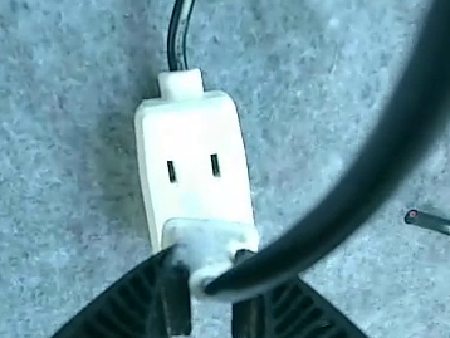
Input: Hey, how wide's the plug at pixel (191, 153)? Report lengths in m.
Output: 0.029
